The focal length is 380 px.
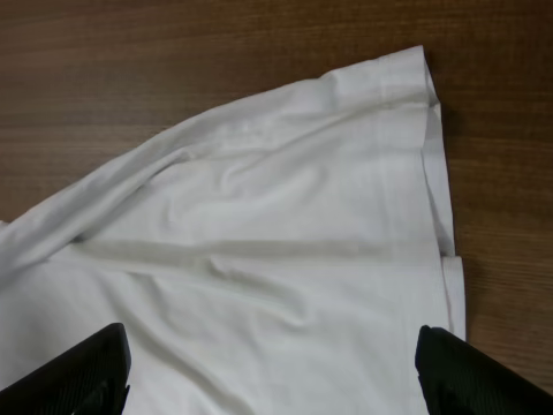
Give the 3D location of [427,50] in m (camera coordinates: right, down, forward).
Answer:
(0.091, -0.095, 0.222)

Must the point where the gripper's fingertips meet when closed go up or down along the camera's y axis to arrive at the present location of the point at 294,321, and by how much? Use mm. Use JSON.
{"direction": "down", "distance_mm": 38}

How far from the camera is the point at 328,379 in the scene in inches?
9.03

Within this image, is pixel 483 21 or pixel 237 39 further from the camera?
pixel 237 39

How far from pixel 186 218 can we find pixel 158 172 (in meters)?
0.04

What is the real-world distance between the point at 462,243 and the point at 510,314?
0.04 meters

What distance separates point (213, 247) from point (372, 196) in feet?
0.37

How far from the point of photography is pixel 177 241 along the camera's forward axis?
268 mm

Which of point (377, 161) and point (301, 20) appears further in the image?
point (301, 20)

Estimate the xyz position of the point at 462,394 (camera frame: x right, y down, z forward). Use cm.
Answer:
(3.7, 3.8, 7.4)

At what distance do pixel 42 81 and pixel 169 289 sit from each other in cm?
21.2

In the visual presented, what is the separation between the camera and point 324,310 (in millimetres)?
233

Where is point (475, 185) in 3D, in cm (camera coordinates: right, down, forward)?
(11.4, -1.3, 21.1)

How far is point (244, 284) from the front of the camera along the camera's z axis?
25.0cm

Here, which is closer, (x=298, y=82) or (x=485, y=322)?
(x=485, y=322)

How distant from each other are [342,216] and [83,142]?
0.21 m

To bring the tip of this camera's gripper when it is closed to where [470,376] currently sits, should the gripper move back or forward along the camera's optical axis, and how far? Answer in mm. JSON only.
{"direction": "back", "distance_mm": 24}

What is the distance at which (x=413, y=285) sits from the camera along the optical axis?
218 mm

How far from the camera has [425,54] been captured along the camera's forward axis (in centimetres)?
22.2

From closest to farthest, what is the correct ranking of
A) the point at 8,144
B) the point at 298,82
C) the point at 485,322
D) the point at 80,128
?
the point at 485,322 < the point at 298,82 < the point at 80,128 < the point at 8,144

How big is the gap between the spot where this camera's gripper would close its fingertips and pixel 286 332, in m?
0.15

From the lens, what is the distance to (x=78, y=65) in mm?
304

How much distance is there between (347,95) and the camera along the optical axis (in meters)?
0.23

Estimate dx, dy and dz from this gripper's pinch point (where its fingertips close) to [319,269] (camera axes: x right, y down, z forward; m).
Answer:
(0.026, 0.004, 0.141)

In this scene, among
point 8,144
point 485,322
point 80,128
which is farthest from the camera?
point 8,144

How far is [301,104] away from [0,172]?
27.2cm

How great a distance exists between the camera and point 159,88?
279 mm
